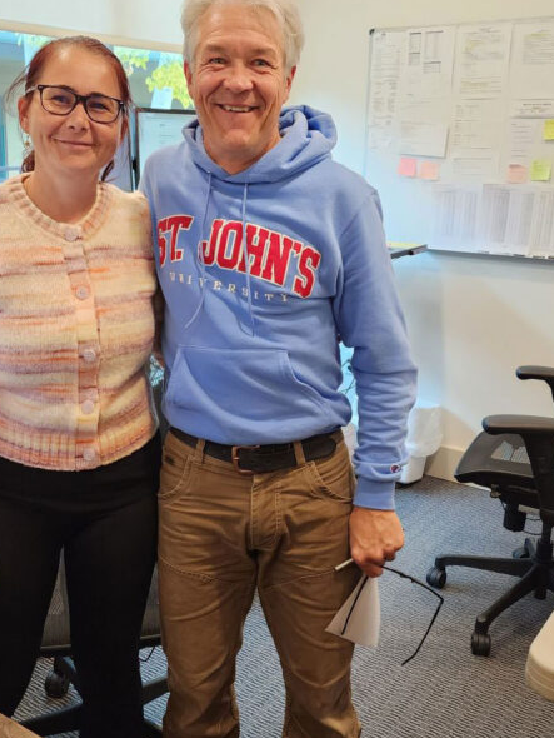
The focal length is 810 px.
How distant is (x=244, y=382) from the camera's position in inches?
50.1

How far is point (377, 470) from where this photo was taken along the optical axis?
1.34m

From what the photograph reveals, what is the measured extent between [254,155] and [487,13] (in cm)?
238

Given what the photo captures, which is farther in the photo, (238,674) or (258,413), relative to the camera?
(238,674)

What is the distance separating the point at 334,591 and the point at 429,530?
193 centimetres

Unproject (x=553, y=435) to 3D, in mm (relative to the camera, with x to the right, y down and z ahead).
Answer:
(758, 182, 2299)

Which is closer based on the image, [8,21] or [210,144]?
[210,144]

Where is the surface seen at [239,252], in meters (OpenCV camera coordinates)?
(-0.06, -0.19, 1.27)

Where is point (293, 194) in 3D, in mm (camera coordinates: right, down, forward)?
(25, -279, 1282)

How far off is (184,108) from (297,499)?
2.38 meters

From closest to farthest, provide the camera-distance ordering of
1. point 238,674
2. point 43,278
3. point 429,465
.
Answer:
1. point 43,278
2. point 238,674
3. point 429,465

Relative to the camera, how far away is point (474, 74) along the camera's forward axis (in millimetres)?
3288

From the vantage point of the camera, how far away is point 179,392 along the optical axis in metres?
1.31

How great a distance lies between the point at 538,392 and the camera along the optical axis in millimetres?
3412

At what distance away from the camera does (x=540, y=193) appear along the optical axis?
3.25 meters

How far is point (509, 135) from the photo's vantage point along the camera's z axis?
3.27 m

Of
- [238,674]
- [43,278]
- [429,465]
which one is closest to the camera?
[43,278]

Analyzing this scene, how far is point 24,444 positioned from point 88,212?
1.26 ft

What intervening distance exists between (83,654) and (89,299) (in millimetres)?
643

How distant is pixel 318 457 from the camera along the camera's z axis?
1344 millimetres

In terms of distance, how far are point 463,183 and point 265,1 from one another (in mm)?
2324

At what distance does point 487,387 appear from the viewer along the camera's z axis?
3.54m

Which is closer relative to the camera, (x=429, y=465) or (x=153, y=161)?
(x=153, y=161)
